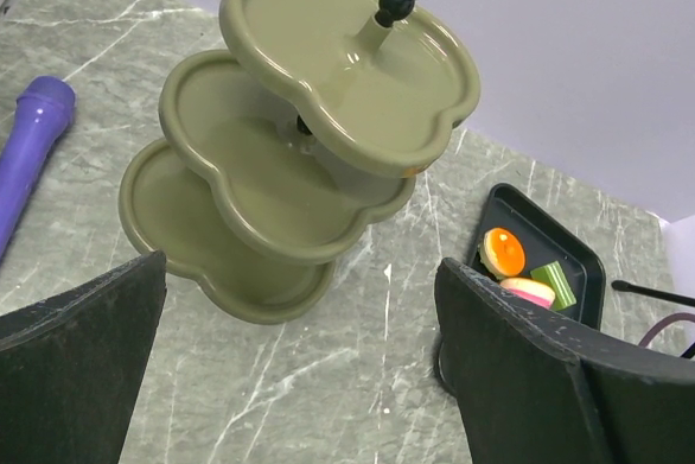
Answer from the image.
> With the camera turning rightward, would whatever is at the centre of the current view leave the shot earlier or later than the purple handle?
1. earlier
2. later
2. later
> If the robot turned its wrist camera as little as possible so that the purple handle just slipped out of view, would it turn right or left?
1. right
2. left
1. right
